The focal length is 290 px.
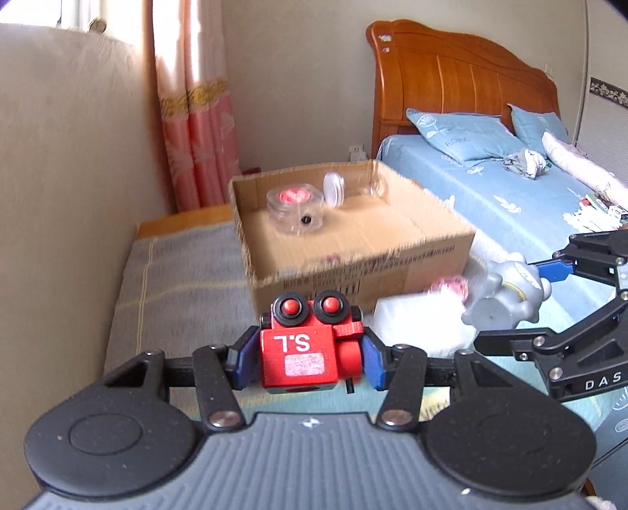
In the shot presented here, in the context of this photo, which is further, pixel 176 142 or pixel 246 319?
pixel 176 142

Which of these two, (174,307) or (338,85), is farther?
(338,85)

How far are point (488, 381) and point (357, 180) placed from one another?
445 millimetres

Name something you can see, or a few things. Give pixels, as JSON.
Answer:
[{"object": "cardboard box", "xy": [353, 251]}]

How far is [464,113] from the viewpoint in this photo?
4.254 ft

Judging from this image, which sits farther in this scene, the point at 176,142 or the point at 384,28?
the point at 384,28

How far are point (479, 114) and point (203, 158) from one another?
4.926 ft

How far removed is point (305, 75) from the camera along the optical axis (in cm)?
118.8

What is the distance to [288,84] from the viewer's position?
1194mm

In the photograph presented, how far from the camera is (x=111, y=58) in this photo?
315mm

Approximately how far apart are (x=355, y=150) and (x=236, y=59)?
0.79m

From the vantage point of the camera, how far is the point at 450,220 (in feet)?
1.08

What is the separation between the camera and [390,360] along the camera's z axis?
103 millimetres

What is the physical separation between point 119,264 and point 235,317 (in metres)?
0.21

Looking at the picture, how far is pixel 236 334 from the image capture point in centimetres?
28.1

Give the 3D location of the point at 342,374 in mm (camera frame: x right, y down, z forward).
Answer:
(14, 50, 126)

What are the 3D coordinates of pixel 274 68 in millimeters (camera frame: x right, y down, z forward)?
(-165, -903, 1127)

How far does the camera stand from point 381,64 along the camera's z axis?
3.645 feet
